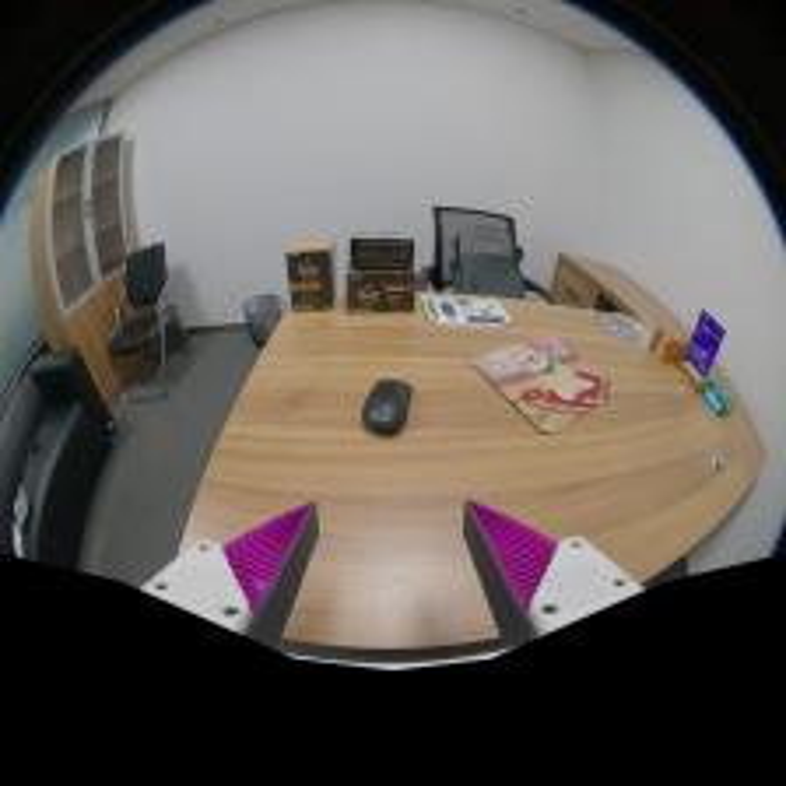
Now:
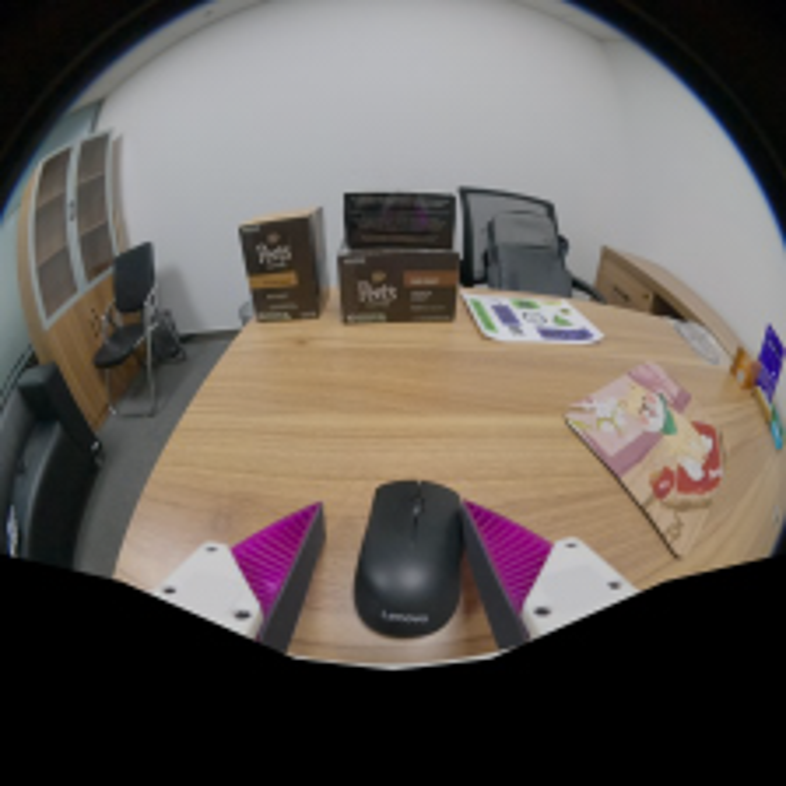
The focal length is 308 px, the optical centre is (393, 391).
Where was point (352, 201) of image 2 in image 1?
[355, 243]
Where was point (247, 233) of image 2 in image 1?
[291, 257]
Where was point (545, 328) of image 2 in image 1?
[472, 315]
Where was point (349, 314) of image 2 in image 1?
[351, 307]
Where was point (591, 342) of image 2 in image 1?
[503, 324]
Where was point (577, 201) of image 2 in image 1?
[541, 213]
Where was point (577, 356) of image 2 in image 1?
[489, 331]
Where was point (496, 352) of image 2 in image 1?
[436, 330]
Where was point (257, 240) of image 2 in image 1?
[297, 261]
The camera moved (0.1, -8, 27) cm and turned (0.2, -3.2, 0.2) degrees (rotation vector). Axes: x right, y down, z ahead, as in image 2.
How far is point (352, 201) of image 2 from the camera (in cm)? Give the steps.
Same point in image 1: (355, 243)
Lens distortion: too large to triangulate
Estimated depth ≈ 30.1 cm
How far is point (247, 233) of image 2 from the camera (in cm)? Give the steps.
Same point in image 1: (291, 257)
Lens distortion: too large to triangulate
Estimated depth ≈ 31.2 cm
